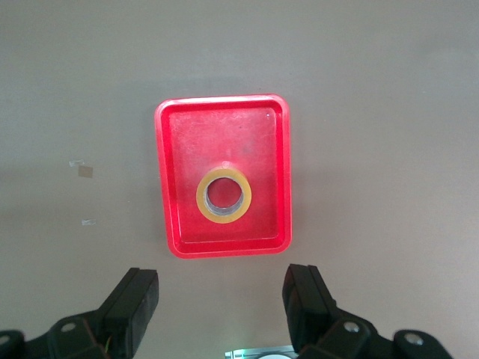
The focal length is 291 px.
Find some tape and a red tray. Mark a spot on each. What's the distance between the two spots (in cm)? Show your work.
Tape: at (202, 196), depth ≈ 58.0 cm
Red tray: at (164, 179), depth ≈ 59.0 cm
Offset in the image plane ≈ 8.4 cm
Depth offset = 59.0 - 58.0 = 1.0 cm
Distance = √(offset in the image plane² + depth offset²) = √(8.4² + 1.0²) = 8.5 cm
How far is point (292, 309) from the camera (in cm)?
19.2
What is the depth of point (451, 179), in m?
0.629
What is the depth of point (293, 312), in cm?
18.9
